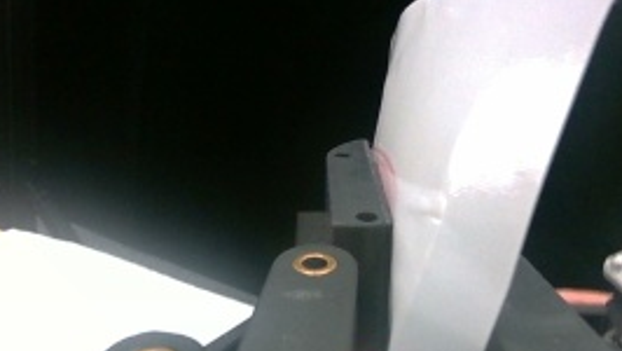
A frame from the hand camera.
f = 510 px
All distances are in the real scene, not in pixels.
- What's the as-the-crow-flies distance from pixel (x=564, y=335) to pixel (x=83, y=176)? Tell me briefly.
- Roughly 138 cm in a straight line.
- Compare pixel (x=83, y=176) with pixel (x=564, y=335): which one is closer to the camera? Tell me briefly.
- Pixel (x=564, y=335), it seems.
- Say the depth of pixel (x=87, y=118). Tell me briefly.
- 125 cm or so.
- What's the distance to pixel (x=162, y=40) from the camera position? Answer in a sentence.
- Its depth is about 113 cm.
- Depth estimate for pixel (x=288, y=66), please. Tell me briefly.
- 102 cm, roughly.
